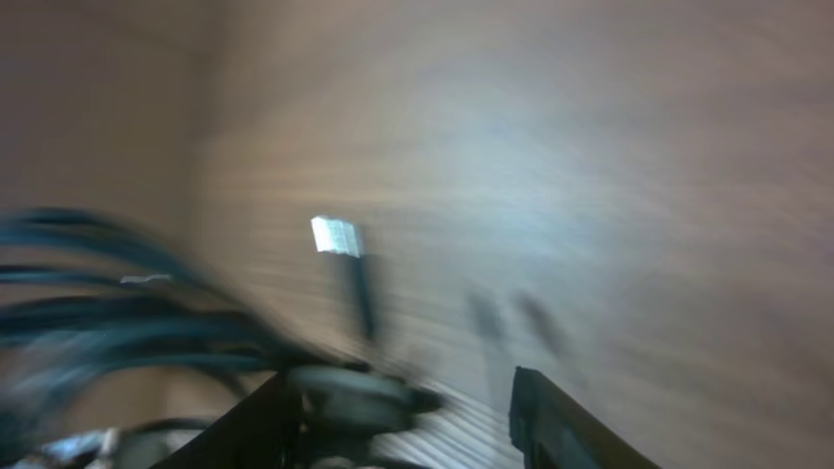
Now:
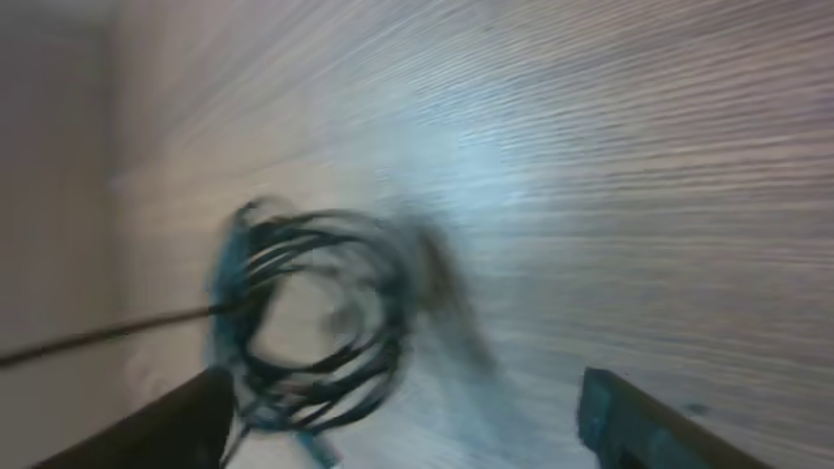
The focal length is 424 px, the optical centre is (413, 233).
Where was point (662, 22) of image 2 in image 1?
out of view
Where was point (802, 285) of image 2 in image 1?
out of view
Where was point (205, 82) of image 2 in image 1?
[341, 62]
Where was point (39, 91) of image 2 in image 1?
[159, 49]
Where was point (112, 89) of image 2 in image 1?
[223, 57]
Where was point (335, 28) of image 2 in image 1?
[525, 25]
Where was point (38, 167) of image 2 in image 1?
[143, 119]
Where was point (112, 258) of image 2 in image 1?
[189, 218]
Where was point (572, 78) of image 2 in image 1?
out of view
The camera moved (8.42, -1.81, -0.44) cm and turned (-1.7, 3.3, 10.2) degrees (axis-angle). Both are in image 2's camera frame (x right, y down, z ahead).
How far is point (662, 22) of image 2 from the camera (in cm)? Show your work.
In image 1: out of view, so can't triangulate
Depth ≈ 15.2 cm
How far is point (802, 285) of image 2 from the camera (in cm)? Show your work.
In image 1: out of view, so can't triangulate
Depth ≈ 12.9 cm
